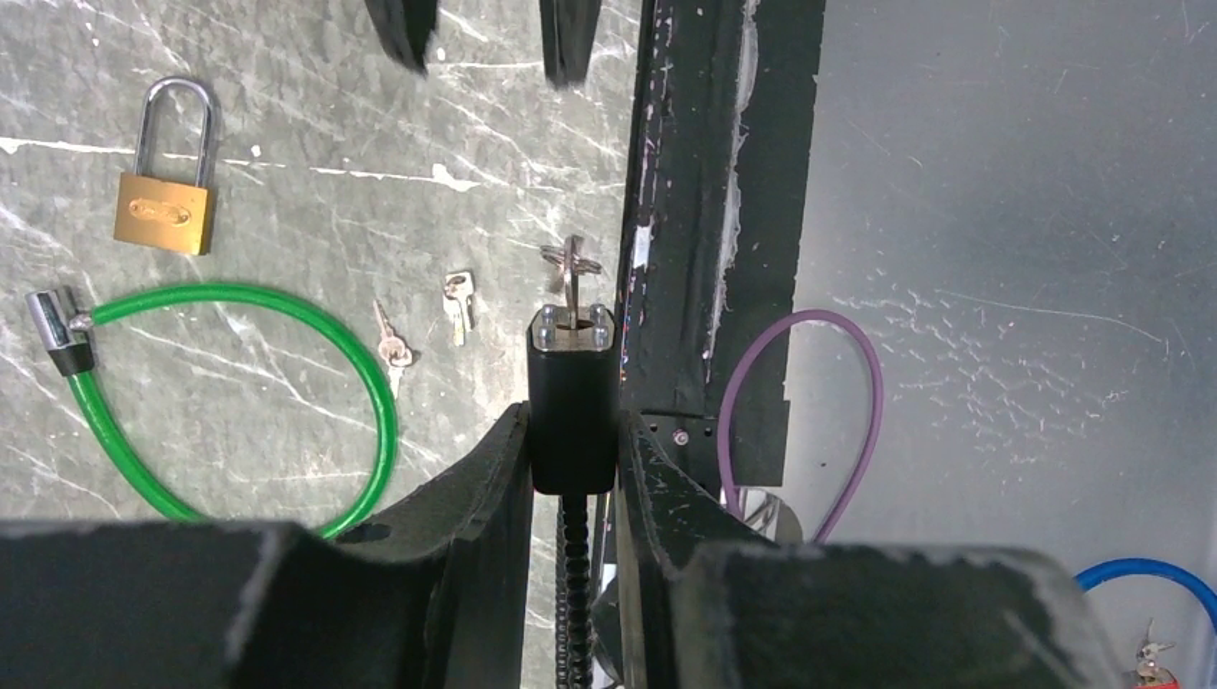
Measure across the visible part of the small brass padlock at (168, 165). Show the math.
Actual span ≈ 11.6 cm
Endpoints: (160, 248), (177, 78)
Span in the image = sqrt((177 - 160)^2 + (248 - 78)^2) = 171 px
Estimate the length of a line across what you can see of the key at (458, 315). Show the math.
Actual span ≈ 5.2 cm
Endpoints: (458, 272), (458, 345)
Span in the image = 345 - 272 = 73 px
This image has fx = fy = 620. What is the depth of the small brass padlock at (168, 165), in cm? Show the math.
Distance = focal length * actual span / span in the image = 620 * 11.6 / 171 = 42.1 cm
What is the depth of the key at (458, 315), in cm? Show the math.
Distance = focal length * actual span / span in the image = 620 * 5.2 / 73 = 44.2 cm
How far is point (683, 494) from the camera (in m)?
0.092
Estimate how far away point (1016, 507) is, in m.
0.474
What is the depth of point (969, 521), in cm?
47.2
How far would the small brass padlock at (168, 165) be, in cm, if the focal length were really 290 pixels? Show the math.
Distance = focal length * actual span / span in the image = 290 * 11.6 / 171 = 19.7 cm
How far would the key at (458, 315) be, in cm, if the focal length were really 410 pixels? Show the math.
Distance = focal length * actual span / span in the image = 410 * 5.2 / 73 = 29.2 cm
